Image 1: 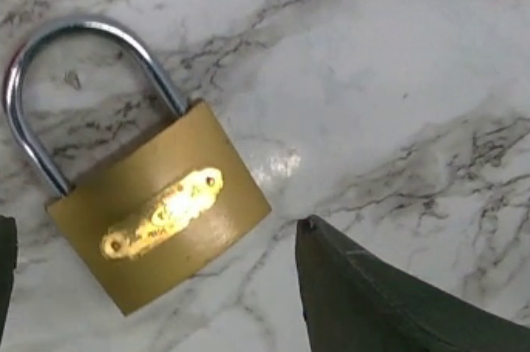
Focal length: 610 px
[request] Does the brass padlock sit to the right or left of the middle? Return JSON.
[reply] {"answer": "left"}
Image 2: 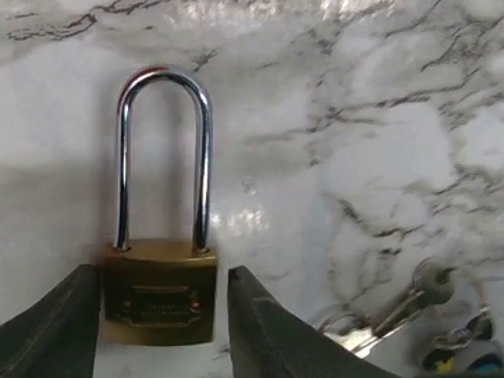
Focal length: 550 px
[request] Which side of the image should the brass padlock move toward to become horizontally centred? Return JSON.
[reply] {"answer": "right"}
